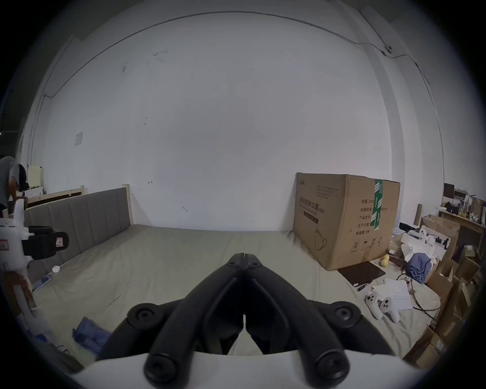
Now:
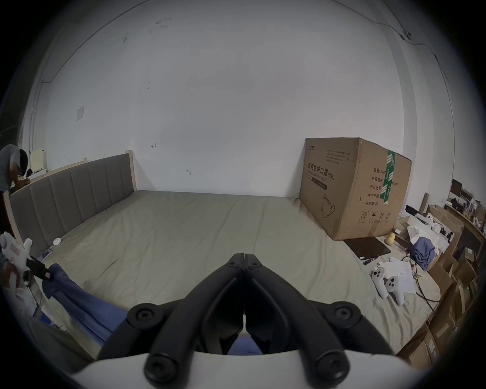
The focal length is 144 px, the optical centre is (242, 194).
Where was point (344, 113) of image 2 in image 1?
[332, 144]
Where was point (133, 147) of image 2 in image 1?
[129, 180]
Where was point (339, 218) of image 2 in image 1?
[331, 250]
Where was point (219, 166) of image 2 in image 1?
[214, 204]
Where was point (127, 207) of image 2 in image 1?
[126, 242]
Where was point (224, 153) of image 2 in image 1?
[219, 191]
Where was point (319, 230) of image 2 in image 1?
[312, 262]
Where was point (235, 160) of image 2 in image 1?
[229, 198]
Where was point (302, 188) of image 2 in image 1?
[295, 221]
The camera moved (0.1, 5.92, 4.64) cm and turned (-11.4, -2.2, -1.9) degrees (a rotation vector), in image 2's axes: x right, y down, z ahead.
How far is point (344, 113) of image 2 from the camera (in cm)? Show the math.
Match in image 1: (332, 144)
Lens distortion: too large to triangulate
Depth ~ 90.0 cm
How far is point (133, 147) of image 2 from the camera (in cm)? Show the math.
Match in image 1: (129, 180)
Lens distortion: too large to triangulate
Depth ~ 103.9 cm
